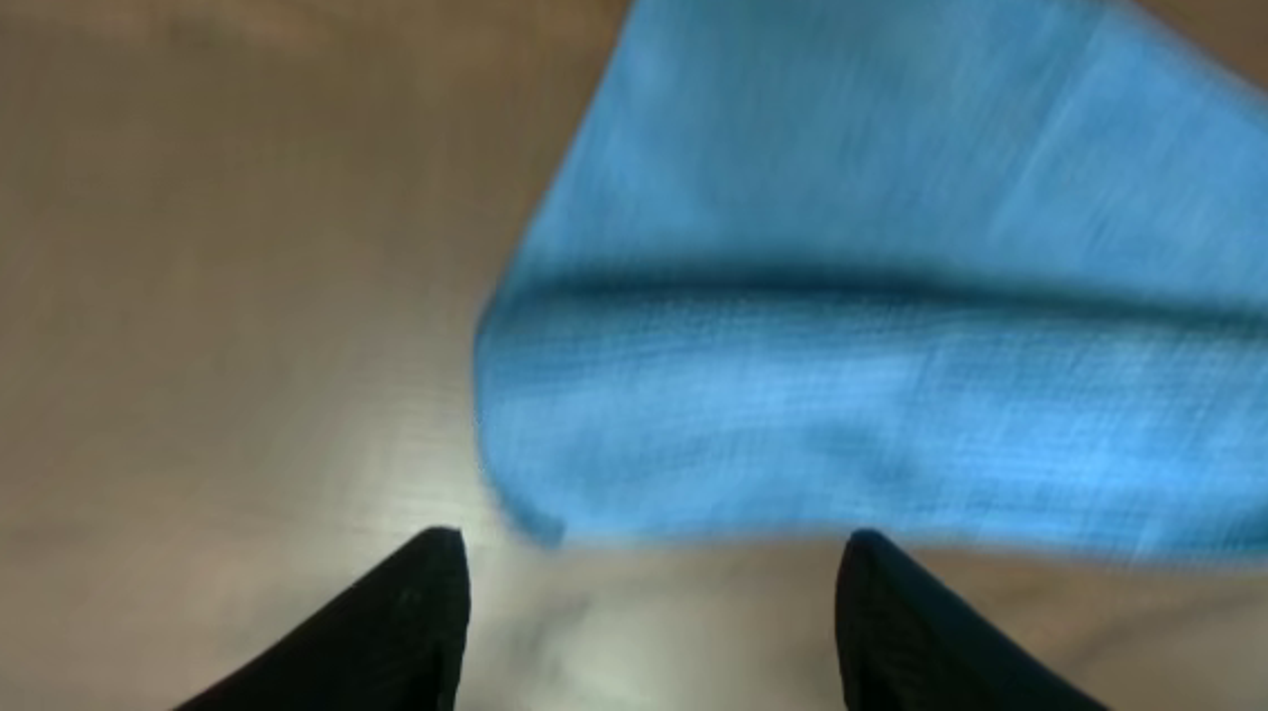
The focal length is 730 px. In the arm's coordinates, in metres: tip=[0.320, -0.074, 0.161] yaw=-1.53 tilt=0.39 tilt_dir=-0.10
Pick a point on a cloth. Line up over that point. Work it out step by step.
Cloth: at (925, 294)
Spot straight below the gripper: (614, 371)
Offset right in the image ≈ 0.115 m
Offset up in the image ≈ 0.028 m
Image right, in the arm's axes = (cos(yaw), sin(yaw)) = (cos(-1.53), sin(-1.53)) = (0.041, -0.999)
Image up, in the arm's axes = (-sin(yaw), cos(yaw)) = (0.999, 0.041)
Move = offset right × image right + offset up × image up = 0.115 × (0.041, -0.999) + 0.028 × (0.999, 0.041) = (0.033, -0.114) m
Goal = tip + move = (0.320, -0.074) + (0.033, -0.114) = (0.353, -0.188) m
Distance to move = √(0.033² + (-0.114)²) = 0.119 m
Lined up to begin with (within 0.02 m)? 0.119 ≥ 0.02, so no
